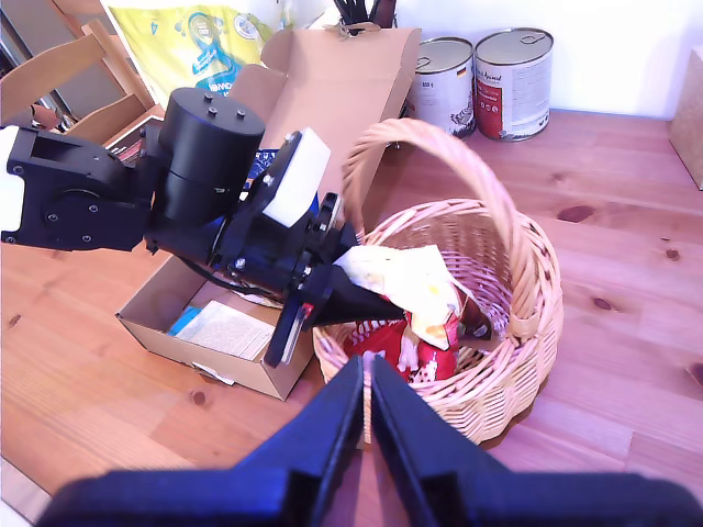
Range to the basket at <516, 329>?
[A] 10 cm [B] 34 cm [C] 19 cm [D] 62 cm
[B] 34 cm
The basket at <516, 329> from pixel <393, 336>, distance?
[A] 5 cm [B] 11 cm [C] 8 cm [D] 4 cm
[B] 11 cm
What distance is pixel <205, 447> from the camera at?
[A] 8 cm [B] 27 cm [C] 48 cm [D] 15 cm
[C] 48 cm
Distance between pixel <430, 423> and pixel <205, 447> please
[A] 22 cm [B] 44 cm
[B] 44 cm
